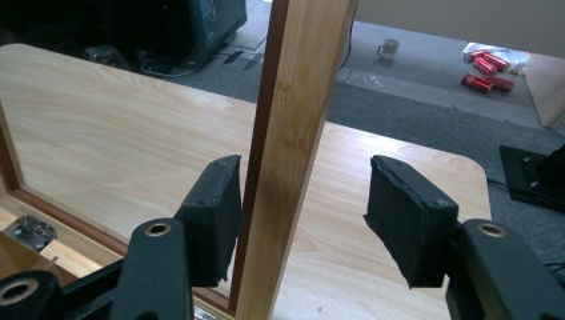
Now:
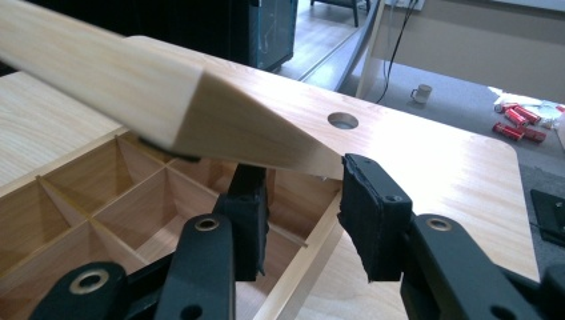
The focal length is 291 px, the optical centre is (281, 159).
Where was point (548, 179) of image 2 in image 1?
[516, 131]
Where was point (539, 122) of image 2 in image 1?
[507, 68]
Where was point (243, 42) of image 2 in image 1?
[183, 12]
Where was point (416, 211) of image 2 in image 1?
[362, 305]
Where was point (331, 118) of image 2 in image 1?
hidden
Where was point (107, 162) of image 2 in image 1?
out of view
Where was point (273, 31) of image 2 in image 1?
out of view
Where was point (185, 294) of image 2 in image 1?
on the gripper
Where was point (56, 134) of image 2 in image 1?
out of view
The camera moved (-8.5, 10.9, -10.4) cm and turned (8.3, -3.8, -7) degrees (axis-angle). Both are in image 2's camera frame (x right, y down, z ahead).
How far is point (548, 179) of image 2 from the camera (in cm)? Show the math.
Match in image 1: (516, 131)
Lens distortion: small
Corrected for the turn = (516, 131) rotated by (-8.3, 3.8, 7) degrees = (550, 205)
Shift in y = 205 − 179 = 26 px
Pixels from centre = 205 − 159 = 46 px
Depth = (focal length × move down − pixels from centre × move ahead) ÷ shift = (291 × 10.9 − 46 × (-10.4)) ÷ 26 = (3171.9 − (-478.4)) ÷ 26 = 3650.3 ÷ 26 = 140.4 cm
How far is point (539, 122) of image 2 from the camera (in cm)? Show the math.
Match in image 1: (507, 68)
Lens distortion: small
Corrected for the turn = (507, 68) rotated by (-8.3, 3.8, 7) degrees = (540, 138)
Shift in y = 138 − 122 = 16 px
Pixels from centre = 138 − 159 = -21 px
Depth = (focal length × move down − pixels from centre × move ahead) ÷ shift = (291 × 10.9 − (-21) × (-10.4)) ÷ 16 = (3171.9 − 218.4) ÷ 16 = 2953.5 ÷ 16 = 184.6 cm
